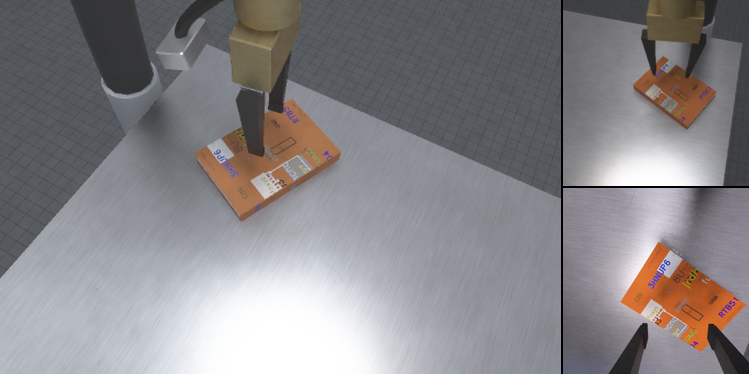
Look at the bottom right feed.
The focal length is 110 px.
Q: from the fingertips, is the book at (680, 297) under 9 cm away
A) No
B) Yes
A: B
